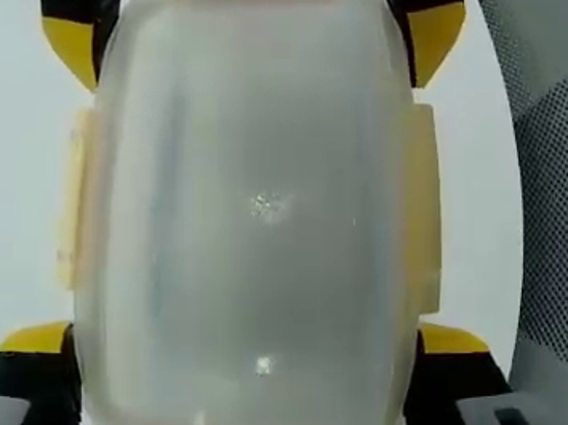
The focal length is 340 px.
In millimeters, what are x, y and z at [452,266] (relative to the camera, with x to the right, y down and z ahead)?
(88, 30, 161)

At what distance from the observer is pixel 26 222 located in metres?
0.169

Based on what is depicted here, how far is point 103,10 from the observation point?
0.300 feet

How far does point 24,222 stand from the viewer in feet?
0.555

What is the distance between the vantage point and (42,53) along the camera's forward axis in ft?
0.595

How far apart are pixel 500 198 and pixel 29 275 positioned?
0.926ft

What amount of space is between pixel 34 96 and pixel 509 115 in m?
0.313

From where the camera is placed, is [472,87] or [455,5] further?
[472,87]

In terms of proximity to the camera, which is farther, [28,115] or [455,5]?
[28,115]

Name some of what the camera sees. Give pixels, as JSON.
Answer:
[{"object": "clear plastic food container", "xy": [247, 214]}]

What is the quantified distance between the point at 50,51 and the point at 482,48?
0.984 ft

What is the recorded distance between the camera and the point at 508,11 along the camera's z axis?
0.596 feet

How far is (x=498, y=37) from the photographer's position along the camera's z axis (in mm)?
195

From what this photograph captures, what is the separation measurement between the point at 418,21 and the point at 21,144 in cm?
23.8

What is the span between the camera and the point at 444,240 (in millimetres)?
163

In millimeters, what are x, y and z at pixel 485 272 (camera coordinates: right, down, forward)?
(110, 36, 160)

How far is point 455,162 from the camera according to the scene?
16.7cm

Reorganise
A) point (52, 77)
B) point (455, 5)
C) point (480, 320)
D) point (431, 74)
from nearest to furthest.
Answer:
point (455, 5)
point (431, 74)
point (480, 320)
point (52, 77)
